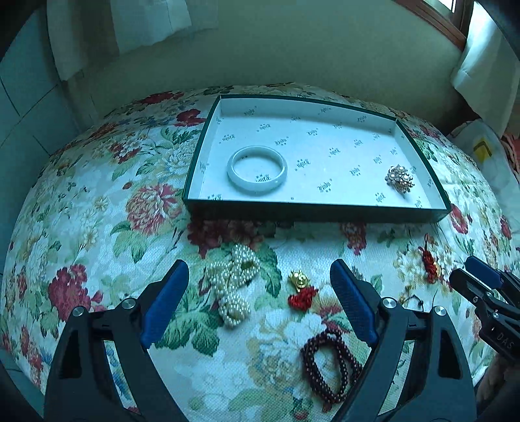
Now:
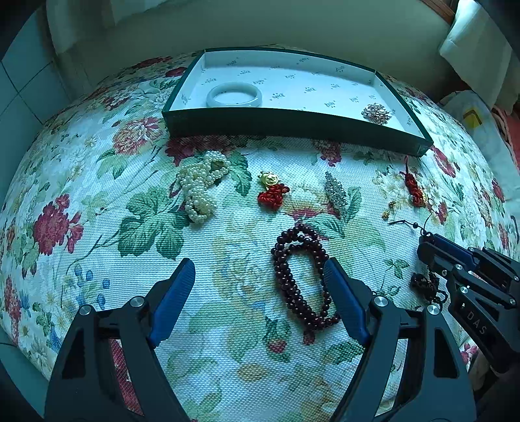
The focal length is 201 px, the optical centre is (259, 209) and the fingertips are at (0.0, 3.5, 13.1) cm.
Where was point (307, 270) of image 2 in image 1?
[329, 359]
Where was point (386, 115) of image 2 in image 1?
[410, 182]
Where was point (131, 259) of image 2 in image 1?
[167, 351]
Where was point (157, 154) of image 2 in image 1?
[179, 239]
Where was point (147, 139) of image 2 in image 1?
[165, 217]
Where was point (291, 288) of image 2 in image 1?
[315, 376]
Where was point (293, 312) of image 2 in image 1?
[316, 393]
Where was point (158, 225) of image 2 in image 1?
[191, 323]
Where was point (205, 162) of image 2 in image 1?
[235, 264]
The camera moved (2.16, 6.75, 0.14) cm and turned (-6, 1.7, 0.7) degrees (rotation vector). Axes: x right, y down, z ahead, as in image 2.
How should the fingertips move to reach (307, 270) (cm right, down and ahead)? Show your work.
Same point in image 1: (329, 359)
Lens distortion: too large to triangulate
Estimated depth: about 13.8 cm
Right of the camera: about 3.4 cm
Down from the camera: about 4.4 cm
Offset = (right, down, depth) - fingertips = (3.4, 4.4, 13.8) - (0.0, 3.5, 13.1) = (3.4, 0.9, 0.7) cm
Would closing now pinch that exact spot? maybe
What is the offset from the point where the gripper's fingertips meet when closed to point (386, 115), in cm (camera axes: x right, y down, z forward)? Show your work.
Same point in image 1: (410, 182)
Lens distortion: too large to triangulate
Estimated depth: about 21.0 cm
Right of the camera: about 17.3 cm
Down from the camera: about -12.8 cm
Offset = (right, down, depth) - fingertips = (17.3, -12.8, 21.0) - (0.0, 3.5, 13.1) = (17.3, -16.3, 7.9) cm
Would closing now pinch that exact spot? no
